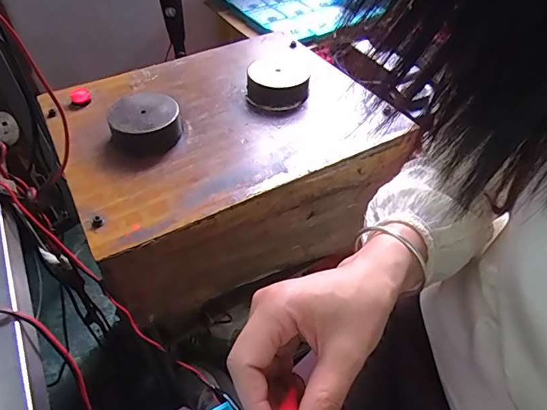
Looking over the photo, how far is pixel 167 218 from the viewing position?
459 mm

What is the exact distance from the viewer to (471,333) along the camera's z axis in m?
0.36

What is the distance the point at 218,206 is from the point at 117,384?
738 millimetres

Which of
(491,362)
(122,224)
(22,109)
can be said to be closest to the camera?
(491,362)

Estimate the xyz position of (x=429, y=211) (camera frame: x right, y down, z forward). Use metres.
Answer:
(0.124, 0.005, 0.341)

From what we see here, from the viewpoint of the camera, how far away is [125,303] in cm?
48.3

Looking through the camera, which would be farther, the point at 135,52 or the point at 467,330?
the point at 135,52

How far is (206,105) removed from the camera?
24.31 inches

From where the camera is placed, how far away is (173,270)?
494mm

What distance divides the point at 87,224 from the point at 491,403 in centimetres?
41.5

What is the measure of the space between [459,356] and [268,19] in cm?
119.5

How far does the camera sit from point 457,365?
0.37 m

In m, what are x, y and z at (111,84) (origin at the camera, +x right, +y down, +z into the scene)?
(-0.257, -0.191, 0.638)

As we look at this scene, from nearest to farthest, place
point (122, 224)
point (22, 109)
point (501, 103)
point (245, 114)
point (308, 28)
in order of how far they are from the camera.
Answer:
point (122, 224) → point (245, 114) → point (501, 103) → point (22, 109) → point (308, 28)

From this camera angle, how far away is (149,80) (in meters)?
0.66

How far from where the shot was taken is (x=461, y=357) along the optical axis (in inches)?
14.35

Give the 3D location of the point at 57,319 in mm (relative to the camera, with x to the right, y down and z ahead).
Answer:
(-572, 302, 1053)

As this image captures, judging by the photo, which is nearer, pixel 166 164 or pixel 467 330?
pixel 467 330

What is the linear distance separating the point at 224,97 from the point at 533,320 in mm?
491

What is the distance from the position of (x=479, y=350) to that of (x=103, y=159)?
1.509 feet

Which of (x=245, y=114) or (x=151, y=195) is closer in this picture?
(x=151, y=195)

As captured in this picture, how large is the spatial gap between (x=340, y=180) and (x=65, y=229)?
0.94m

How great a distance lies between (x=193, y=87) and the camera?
25.48 inches
